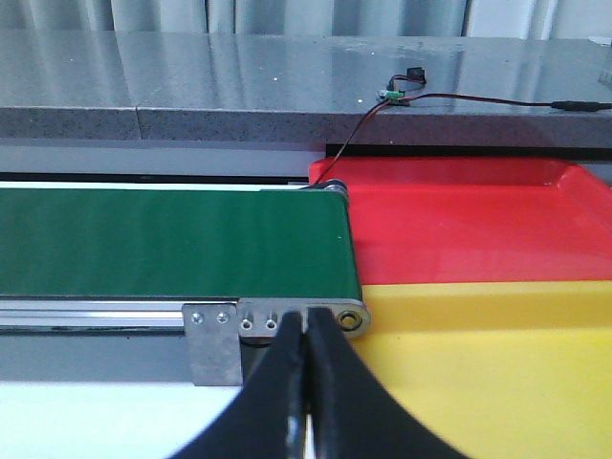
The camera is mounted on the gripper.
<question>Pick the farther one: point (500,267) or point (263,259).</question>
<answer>Point (500,267)</answer>
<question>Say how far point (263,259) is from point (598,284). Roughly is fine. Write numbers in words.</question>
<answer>Two hundred fifty-seven millimetres</answer>
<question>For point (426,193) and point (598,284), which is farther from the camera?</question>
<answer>Point (426,193)</answer>
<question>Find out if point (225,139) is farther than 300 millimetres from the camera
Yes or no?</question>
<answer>Yes</answer>
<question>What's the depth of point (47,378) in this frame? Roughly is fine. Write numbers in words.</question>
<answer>Three hundred twenty-four millimetres</answer>
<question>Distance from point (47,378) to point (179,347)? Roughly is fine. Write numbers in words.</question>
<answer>Eighty-eight millimetres</answer>
